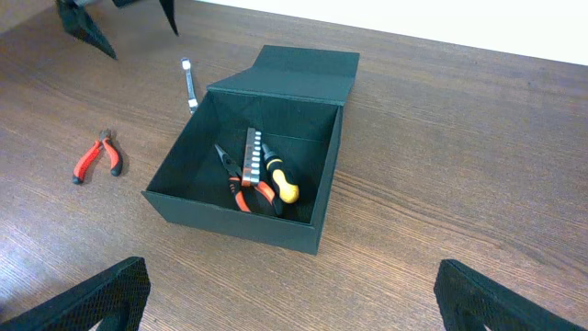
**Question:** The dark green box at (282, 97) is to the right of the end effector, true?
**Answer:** No.

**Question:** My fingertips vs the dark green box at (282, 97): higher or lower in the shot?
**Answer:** The fingertips are lower in the shot.

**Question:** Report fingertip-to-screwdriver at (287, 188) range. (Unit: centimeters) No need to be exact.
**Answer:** 29 cm in a straight line.

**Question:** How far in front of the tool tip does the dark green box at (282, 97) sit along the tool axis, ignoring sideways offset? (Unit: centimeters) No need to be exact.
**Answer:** I'd say 34 cm.

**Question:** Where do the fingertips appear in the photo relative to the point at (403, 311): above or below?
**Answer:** The fingertips appear above the point at (403, 311) in the photo.

